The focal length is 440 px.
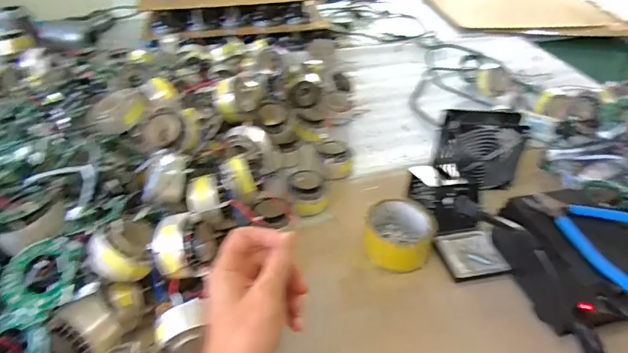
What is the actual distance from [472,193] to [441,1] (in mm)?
1415

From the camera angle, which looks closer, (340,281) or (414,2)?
(340,281)

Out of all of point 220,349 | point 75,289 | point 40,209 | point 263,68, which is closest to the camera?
point 220,349

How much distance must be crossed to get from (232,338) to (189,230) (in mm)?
135

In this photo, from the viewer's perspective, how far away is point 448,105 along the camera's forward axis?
890 mm

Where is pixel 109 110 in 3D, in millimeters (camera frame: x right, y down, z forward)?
(-267, -87, 570)

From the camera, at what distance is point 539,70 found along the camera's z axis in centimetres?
99.7

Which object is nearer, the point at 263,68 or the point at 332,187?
the point at 332,187

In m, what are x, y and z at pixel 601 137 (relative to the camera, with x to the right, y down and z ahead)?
(0.419, -0.058, 0.624)

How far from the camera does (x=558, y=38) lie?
134.2 centimetres

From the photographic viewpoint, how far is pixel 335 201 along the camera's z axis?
24.98 inches

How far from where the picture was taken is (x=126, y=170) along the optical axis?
0.54 meters

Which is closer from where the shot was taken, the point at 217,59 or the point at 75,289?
the point at 75,289

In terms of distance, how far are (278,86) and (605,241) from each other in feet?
1.77

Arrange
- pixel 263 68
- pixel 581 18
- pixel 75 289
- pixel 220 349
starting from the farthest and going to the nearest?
1. pixel 581 18
2. pixel 263 68
3. pixel 75 289
4. pixel 220 349

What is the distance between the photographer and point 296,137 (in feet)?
2.35

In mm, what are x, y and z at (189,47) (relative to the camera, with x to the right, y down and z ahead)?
(-267, -277, 923)

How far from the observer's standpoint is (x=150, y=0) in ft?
3.38

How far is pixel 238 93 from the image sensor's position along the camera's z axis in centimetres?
63.0

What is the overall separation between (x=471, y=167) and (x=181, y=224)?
16.48 inches

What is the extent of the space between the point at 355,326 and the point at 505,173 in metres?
0.32

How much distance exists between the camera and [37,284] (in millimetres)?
423

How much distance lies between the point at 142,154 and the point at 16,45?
63.1 centimetres
